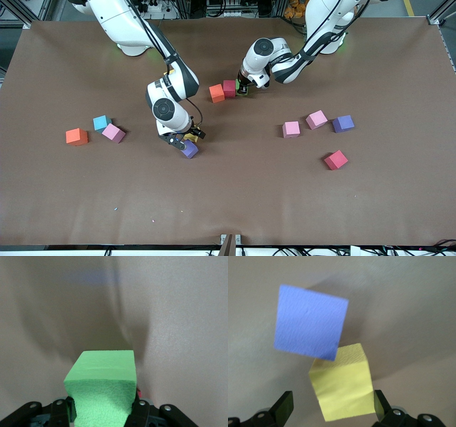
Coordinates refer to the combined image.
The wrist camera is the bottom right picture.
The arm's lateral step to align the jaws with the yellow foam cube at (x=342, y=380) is 1 cm to the right.
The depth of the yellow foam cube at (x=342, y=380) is 14 cm.
